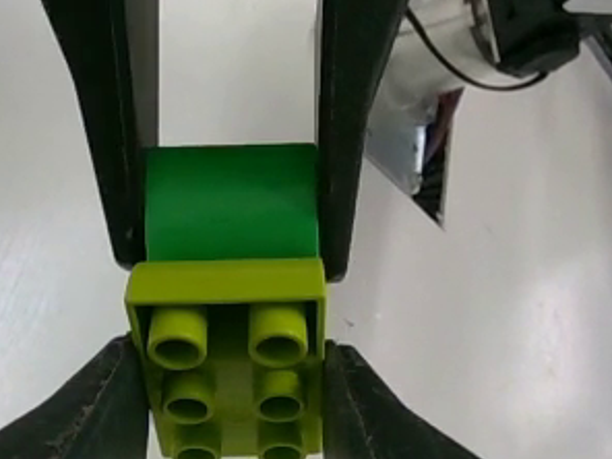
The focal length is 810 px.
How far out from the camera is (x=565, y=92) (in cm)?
88.9

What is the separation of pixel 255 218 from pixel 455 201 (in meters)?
0.52

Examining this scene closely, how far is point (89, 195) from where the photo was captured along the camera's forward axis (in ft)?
1.25

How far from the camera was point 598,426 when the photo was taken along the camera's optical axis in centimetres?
75.8

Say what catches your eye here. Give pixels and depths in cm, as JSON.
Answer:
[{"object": "yellow-green brick", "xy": [226, 364], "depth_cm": 13.6}]

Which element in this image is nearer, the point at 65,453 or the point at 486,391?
the point at 65,453

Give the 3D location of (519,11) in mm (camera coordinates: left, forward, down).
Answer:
(-131, 507, -134)

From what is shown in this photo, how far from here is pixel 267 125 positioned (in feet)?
1.63

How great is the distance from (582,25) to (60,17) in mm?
433

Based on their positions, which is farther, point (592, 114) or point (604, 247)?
point (592, 114)

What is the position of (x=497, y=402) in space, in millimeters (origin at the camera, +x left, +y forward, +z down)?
(-146, 624, 133)

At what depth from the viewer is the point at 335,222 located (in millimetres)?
148

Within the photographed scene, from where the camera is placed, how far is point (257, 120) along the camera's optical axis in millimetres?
489

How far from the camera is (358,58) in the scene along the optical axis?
13.3 centimetres

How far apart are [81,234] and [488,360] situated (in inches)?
14.46

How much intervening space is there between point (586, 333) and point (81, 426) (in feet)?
2.46

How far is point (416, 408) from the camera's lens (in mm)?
539

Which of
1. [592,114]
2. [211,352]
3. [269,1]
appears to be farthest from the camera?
[592,114]
